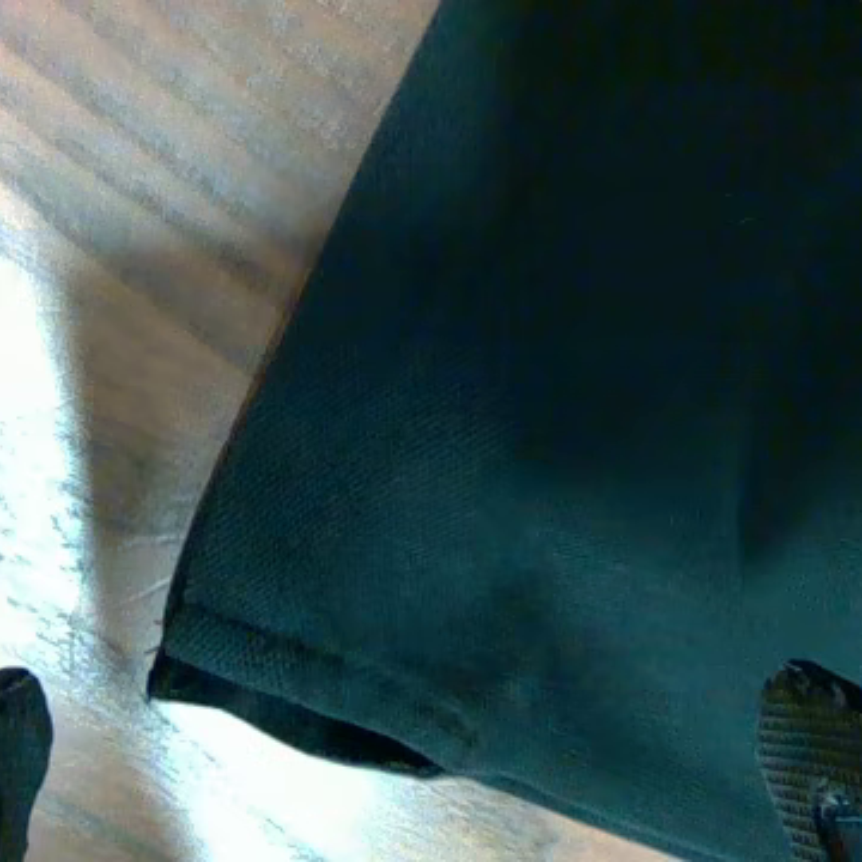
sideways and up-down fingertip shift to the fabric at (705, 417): right by 43 millimetres, then up by 26 millimetres
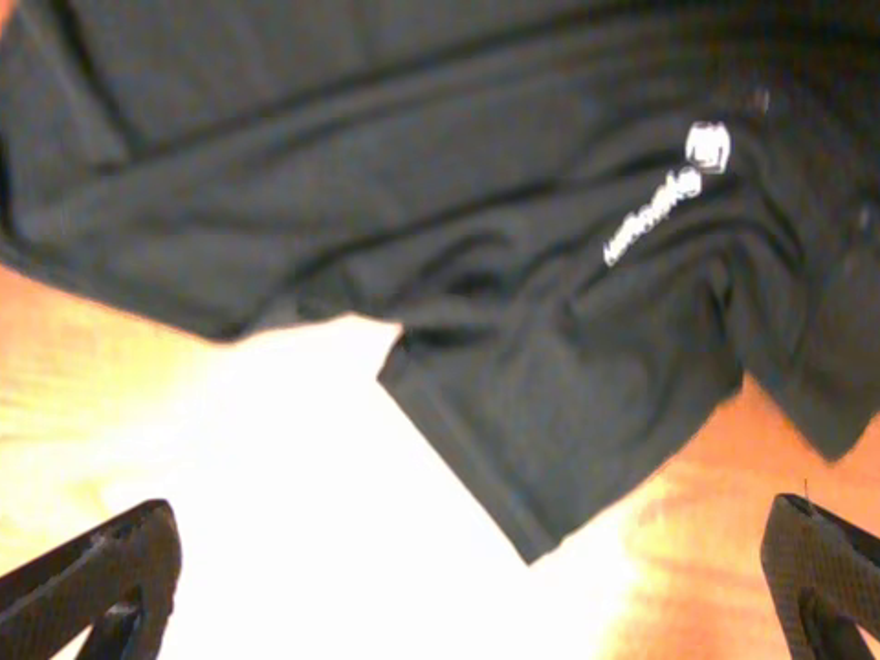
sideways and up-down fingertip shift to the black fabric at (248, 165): left by 124 millimetres, then up by 15 millimetres
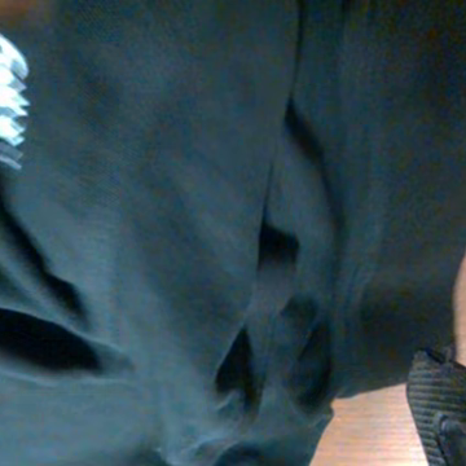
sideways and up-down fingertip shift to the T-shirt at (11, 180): left by 69 millimetres, then up by 24 millimetres
